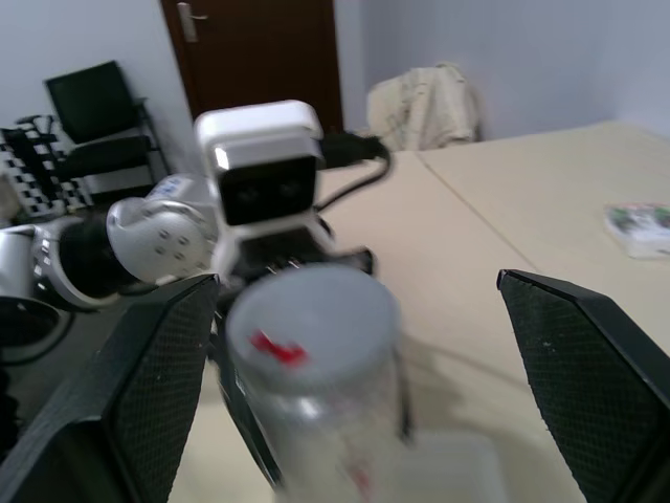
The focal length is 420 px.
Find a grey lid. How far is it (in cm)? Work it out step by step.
Position in the image: (333, 311)
Edges: (229, 338), (398, 314)
Size in the image = √((398 − 229)² + (338 − 314)²) = 171 px
Actual size ≈ 4.7 cm
Distance = focal length × actual size ÷ size in the image = 420 × 4.7 ÷ 171 = 11.5 cm
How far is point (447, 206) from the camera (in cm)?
54.2
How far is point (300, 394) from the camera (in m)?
0.101
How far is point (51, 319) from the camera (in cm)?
28.2
